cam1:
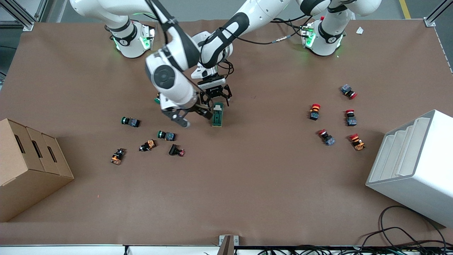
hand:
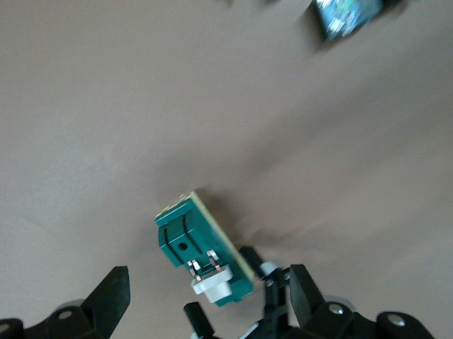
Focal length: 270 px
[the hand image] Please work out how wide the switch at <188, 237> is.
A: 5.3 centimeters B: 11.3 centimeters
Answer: A
